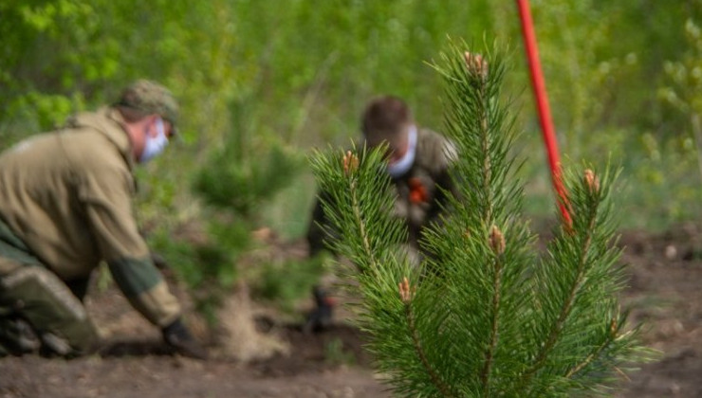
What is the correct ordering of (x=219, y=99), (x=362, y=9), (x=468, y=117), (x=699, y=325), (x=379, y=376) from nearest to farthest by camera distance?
(x=468, y=117), (x=379, y=376), (x=699, y=325), (x=219, y=99), (x=362, y=9)

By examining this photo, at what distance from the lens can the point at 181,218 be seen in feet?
74.4

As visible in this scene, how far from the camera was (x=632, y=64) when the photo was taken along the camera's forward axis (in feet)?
89.2

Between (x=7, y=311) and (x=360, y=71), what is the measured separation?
1624 cm

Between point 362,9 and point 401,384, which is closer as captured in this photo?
point 401,384

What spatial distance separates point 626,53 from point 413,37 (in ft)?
33.6

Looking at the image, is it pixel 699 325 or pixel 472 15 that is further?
pixel 472 15

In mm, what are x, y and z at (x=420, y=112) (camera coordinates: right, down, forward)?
(876, -1091, 31328)

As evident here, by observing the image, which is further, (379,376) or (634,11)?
(634,11)

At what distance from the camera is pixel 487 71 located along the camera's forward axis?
18.1ft

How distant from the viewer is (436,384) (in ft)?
19.8

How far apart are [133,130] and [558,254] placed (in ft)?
25.8

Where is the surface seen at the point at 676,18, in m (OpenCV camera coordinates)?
(5.10, -2.83, 39.00)

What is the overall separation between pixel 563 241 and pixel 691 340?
7575 mm

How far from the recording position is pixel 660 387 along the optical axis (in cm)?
1055

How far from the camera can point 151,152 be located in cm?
1367

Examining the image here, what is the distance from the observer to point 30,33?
16203mm

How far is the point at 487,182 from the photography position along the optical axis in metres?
5.71

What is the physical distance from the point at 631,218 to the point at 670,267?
6.77m

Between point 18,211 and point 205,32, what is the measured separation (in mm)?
8447

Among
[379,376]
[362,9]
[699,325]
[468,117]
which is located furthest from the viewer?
[362,9]

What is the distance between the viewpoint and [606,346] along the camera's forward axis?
5.91 metres

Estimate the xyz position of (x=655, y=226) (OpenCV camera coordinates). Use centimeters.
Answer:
(299, 27, 2447)
